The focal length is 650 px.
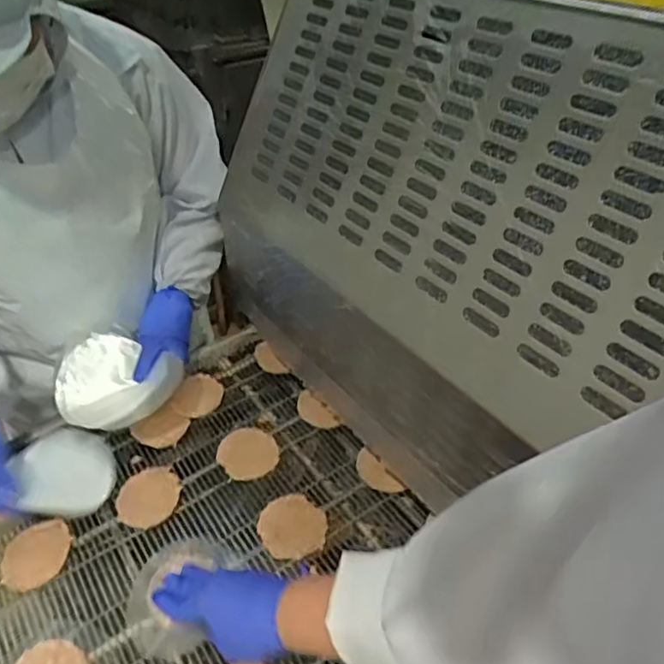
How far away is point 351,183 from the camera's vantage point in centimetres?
64.5

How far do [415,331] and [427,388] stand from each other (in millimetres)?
53

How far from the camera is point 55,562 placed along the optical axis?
68.1cm

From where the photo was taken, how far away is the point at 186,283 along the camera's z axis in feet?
2.929

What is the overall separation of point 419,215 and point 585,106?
0.537 feet

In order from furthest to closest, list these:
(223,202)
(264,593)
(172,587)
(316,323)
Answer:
(223,202)
(316,323)
(172,587)
(264,593)

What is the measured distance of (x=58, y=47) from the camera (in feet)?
2.158

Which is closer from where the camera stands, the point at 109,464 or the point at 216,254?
the point at 109,464

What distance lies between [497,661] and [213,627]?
0.905 ft

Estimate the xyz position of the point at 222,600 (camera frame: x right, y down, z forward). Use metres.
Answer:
(-0.098, 0.242, 0.585)

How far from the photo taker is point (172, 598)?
616mm

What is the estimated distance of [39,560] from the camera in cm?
68.4

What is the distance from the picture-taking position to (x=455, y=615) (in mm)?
413

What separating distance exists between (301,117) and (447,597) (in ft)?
1.689

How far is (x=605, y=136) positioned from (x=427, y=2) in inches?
8.89

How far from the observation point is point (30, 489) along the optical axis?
0.691 meters

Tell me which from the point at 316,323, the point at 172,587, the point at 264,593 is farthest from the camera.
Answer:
the point at 316,323

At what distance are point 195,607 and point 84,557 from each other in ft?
0.565

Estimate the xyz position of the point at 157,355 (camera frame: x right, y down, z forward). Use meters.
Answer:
(-0.223, 0.030, 0.826)

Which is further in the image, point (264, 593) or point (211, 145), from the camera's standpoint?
point (211, 145)

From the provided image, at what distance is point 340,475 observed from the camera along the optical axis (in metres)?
0.736

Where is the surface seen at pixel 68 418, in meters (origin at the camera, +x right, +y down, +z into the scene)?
(-0.332, 0.110, 0.817)

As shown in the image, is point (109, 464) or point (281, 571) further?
point (109, 464)
